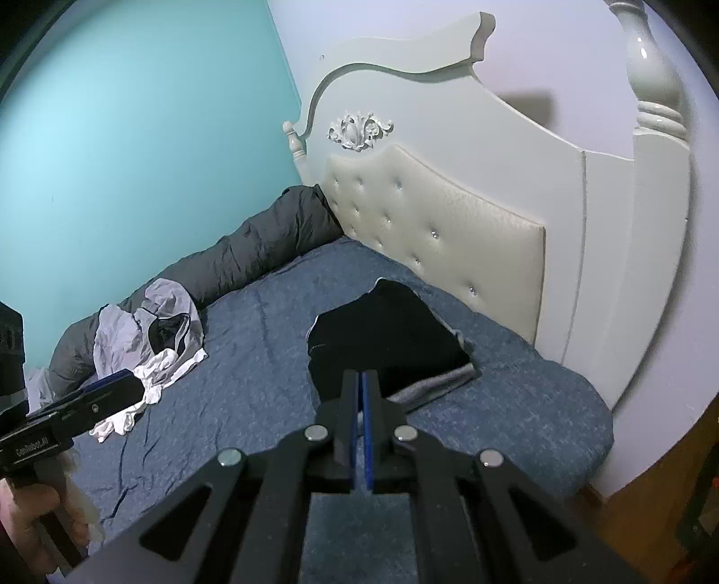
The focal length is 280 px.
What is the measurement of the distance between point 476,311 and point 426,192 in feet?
0.834

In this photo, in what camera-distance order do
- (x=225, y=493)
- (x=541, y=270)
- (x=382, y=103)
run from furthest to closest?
(x=382, y=103) → (x=541, y=270) → (x=225, y=493)

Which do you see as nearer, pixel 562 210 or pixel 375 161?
pixel 562 210

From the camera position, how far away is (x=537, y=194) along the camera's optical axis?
0.282 metres

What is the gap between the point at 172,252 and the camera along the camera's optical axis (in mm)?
1103

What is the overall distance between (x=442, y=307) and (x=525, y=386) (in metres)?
0.253

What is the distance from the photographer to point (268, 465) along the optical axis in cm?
6.8

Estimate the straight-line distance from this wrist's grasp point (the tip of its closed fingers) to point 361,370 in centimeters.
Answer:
23.5

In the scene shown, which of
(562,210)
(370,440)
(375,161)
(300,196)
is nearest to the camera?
(370,440)

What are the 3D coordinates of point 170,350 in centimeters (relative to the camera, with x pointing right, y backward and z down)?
(-57.0, -68.4, 12.7)

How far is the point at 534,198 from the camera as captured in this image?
28.9cm

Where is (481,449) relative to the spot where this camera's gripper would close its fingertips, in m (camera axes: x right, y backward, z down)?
(0.158, -0.169, 0.146)

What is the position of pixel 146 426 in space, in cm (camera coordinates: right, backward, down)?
(-57.3, -52.7, 32.0)

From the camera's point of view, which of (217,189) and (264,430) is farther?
(217,189)

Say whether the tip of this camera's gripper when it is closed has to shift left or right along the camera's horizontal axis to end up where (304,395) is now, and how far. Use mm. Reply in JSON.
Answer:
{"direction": "left", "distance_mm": 105}

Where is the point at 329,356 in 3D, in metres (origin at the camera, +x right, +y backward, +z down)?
(-0.046, -0.424, 0.074)

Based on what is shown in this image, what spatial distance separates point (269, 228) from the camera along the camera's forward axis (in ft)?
3.170

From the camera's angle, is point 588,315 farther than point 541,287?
No

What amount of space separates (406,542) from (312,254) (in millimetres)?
950

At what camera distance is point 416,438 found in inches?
2.96

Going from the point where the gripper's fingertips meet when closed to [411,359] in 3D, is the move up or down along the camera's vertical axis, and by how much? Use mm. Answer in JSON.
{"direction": "down", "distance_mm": 32}

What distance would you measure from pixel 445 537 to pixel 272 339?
699 millimetres

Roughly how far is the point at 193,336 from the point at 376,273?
60.2cm

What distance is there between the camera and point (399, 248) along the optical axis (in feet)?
2.312

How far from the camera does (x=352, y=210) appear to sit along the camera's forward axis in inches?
33.98

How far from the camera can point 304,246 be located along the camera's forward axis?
39.87 inches

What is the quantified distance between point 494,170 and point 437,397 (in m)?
0.346
